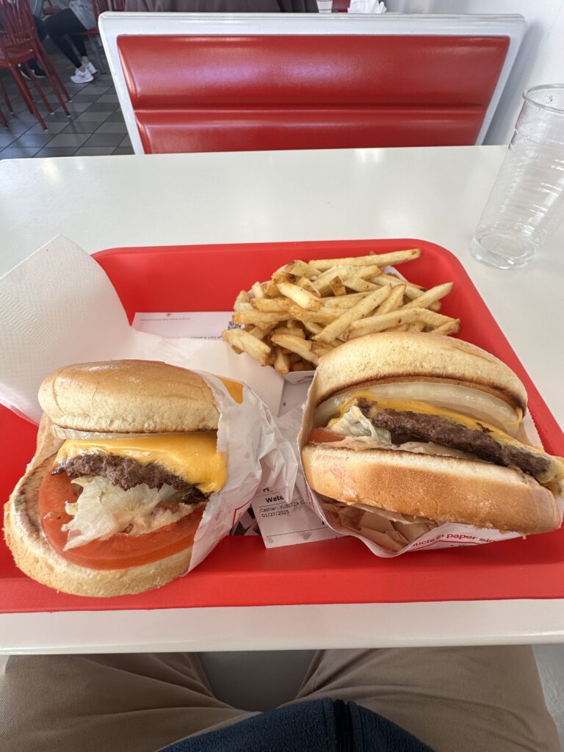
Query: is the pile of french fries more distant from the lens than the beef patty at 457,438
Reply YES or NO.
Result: YES.
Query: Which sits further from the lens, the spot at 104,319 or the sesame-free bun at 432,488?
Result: spot at 104,319
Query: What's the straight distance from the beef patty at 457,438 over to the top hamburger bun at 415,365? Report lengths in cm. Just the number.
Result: 3.5
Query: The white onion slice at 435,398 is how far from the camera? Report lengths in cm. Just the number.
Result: 21.2
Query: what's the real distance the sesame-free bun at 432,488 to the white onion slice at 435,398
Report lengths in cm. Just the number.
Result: 4.4
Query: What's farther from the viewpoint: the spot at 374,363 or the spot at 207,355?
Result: spot at 207,355
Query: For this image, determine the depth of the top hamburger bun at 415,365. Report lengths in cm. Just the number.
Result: 21.0
